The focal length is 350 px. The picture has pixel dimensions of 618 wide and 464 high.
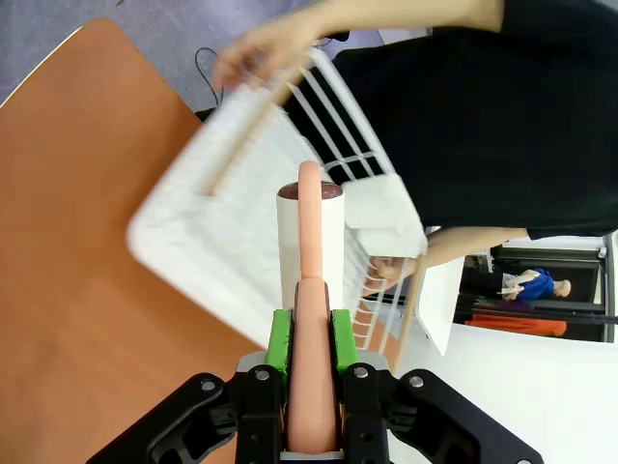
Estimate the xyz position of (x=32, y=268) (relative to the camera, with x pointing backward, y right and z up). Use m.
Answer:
(-0.289, -0.293, -0.033)

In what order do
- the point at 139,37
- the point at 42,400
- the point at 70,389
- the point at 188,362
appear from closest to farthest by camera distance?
the point at 42,400 < the point at 70,389 < the point at 188,362 < the point at 139,37

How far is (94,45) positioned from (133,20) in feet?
3.507

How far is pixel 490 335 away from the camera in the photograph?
165.2 cm

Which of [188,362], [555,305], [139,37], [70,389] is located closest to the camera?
[70,389]

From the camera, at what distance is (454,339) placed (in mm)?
1735

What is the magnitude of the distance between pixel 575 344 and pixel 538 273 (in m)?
2.087

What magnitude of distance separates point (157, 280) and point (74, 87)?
0.264 metres

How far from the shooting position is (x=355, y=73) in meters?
0.610

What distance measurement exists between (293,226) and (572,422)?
1.858 meters

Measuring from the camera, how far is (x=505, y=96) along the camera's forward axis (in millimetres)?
450

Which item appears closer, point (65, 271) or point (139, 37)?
point (65, 271)

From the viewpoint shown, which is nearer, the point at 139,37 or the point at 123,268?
the point at 123,268

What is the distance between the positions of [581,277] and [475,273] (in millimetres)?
2235

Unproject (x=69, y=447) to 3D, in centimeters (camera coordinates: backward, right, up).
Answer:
(-29.8, -29.2, -25.5)

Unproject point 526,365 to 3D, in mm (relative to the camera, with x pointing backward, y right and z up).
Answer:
(-1454, 1106, -652)

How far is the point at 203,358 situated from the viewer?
0.479 metres

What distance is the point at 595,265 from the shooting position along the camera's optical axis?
12.733 feet

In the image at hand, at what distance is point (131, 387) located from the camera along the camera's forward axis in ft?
1.257

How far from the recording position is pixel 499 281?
3.247m

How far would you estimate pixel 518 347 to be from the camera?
1.532 m

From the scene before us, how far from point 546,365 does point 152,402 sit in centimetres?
177.6

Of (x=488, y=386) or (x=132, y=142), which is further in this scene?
(x=488, y=386)
